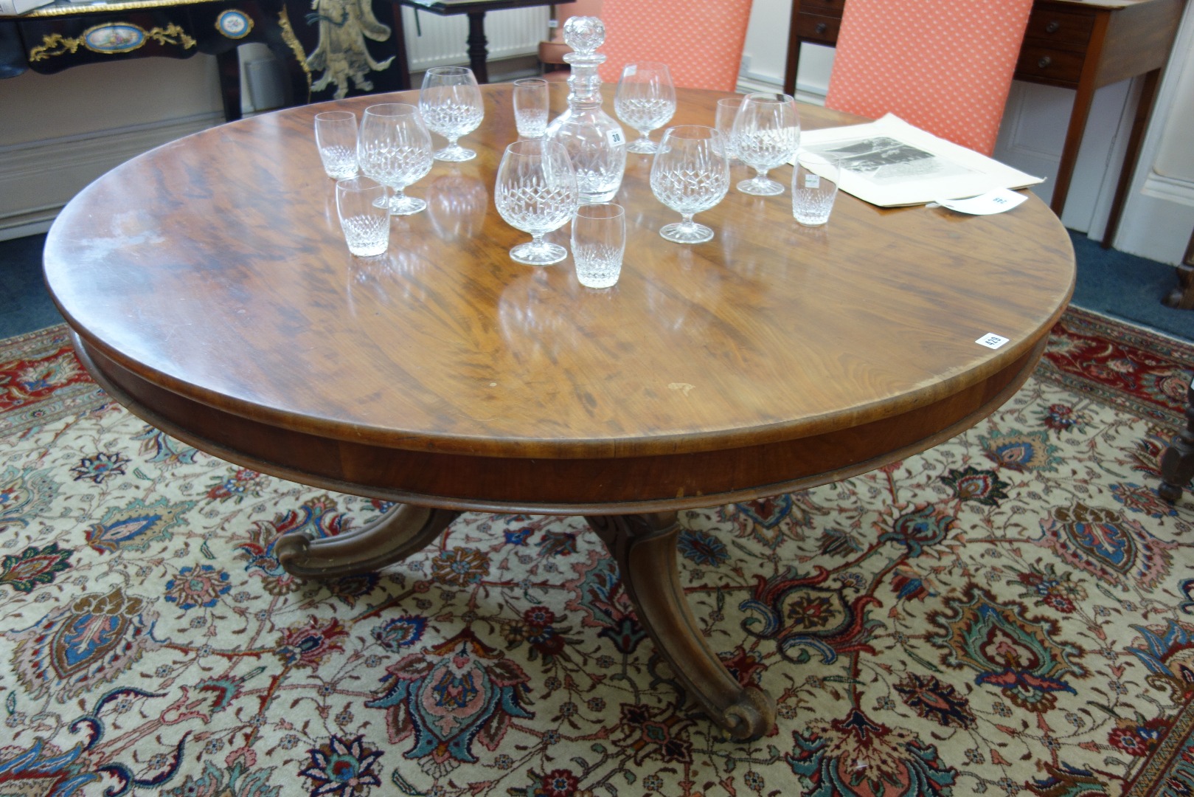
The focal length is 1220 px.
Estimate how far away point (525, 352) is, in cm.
132.9
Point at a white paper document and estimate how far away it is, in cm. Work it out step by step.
Location: (910, 164)
Edge pixels: (800, 145), (1041, 181)
Apparent size = √((1041 - 800)² + (181 - 145)²) = 244 px
Physical size ≈ 36.8 cm
Distance = focal length × physical size / apparent size = 1220 × 36.8 / 244 = 184.0 cm
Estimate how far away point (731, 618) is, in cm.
195.4
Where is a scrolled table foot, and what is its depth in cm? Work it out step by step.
Location: (680, 623)
Edge pixels: (617, 517), (748, 737)
Apparent size = √((748 - 617)² + (737 - 517)²) = 256 px
Physical size ≈ 36.8 cm
Distance = focal length × physical size / apparent size = 1220 × 36.8 / 256 = 175.4 cm
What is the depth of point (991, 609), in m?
1.973
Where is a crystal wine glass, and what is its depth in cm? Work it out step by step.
Location: (536, 196)
Edge pixels: (534, 139), (538, 264)
Apparent size = √((538 - 534)² + (264 - 139)²) = 125 px
Physical size ≈ 15.5 cm
Distance = focal length × physical size / apparent size = 1220 × 15.5 / 125 = 151.3 cm
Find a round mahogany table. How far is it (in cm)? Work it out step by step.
Location: (540, 343)
Edge pixels: (60, 307), (1020, 379)
Apparent size = √((1020 - 60)² + (379 - 307)²) = 963 px
Physical size ≈ 108.7 cm
Distance = focal length × physical size / apparent size = 1220 × 108.7 / 963 = 137.7 cm
